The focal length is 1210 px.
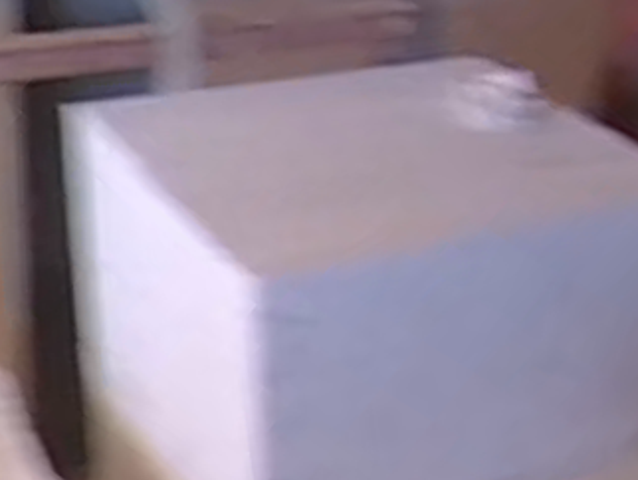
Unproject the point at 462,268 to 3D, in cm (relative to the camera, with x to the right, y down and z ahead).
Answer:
(15.3, 3.1, 131.0)

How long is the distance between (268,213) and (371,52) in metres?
0.472

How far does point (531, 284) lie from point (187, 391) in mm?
402

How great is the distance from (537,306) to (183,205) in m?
0.419

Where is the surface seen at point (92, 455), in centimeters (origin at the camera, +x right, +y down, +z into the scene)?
(-34.1, 32.2, 178.7)

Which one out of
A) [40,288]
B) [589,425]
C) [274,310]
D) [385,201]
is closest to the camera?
[274,310]

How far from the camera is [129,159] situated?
1.321m

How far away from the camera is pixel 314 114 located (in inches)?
56.84

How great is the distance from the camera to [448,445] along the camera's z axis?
54.33 inches

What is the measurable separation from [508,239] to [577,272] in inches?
4.37

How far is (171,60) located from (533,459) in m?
0.654

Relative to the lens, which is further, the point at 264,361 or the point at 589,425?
the point at 589,425

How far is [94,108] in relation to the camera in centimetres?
139.2

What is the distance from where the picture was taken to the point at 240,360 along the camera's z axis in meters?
1.175

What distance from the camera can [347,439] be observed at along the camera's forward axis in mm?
1277

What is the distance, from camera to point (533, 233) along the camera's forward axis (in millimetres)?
1336

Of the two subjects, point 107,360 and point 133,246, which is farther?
point 107,360

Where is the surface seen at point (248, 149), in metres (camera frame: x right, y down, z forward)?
(-0.077, -0.097, 1.327)

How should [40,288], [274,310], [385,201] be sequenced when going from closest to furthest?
[274,310] → [385,201] → [40,288]

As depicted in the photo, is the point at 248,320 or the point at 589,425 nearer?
the point at 248,320

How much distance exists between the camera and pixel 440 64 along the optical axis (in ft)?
5.206

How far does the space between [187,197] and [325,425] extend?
0.282m

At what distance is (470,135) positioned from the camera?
1449 mm
